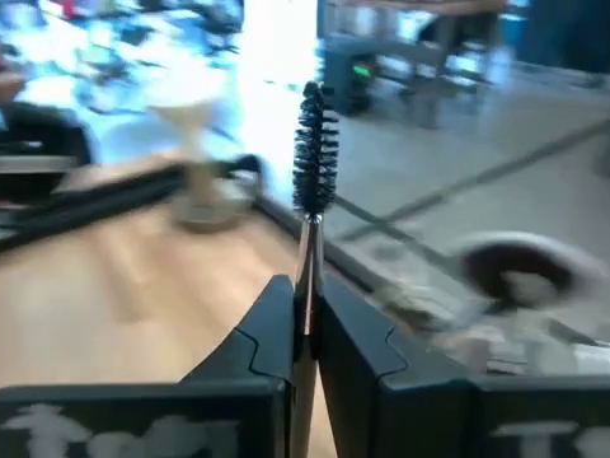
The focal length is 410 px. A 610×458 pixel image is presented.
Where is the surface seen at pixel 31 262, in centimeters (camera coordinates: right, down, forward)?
(-30.8, 3.8, 43.9)

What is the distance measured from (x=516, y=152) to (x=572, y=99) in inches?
55.60

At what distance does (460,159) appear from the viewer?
271.6cm

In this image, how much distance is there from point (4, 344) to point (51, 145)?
0.22m

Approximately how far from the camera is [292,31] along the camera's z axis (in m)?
4.35

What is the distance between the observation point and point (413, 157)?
273.6 cm

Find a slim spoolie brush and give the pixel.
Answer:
(310,166)

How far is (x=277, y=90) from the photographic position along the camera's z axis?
396.1 cm

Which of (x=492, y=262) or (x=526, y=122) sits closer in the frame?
(x=492, y=262)

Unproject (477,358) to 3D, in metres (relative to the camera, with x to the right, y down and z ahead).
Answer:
(0.104, 0.079, 0.261)

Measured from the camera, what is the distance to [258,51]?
4.61 metres

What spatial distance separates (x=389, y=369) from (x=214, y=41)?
16.488 ft

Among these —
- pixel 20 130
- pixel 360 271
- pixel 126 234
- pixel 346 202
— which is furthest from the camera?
pixel 346 202

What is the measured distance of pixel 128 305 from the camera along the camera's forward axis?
389 millimetres

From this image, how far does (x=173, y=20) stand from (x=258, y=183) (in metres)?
4.19

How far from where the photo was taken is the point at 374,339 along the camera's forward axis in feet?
0.24

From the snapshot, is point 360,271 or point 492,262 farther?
point 360,271

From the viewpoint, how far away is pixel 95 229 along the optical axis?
19.60 inches
